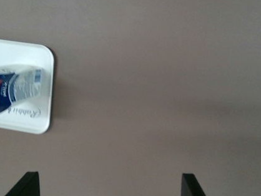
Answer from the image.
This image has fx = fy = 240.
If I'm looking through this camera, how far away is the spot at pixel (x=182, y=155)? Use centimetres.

59.1 cm

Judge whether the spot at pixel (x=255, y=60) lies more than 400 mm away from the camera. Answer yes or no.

yes

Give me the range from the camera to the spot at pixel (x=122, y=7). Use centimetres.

53.2 cm

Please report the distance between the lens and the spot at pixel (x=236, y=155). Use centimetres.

57.7 cm

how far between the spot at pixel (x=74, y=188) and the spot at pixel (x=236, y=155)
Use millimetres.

419 mm

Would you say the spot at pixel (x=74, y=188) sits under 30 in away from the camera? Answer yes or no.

yes

